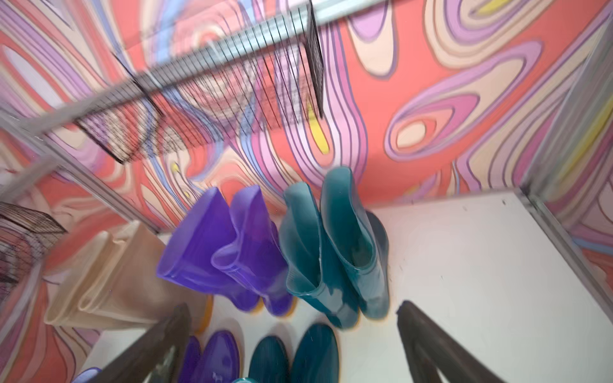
What about the purple boot at column 250, row 259, within 36 centimeters of the jaw tips? (yes/no)
=> yes
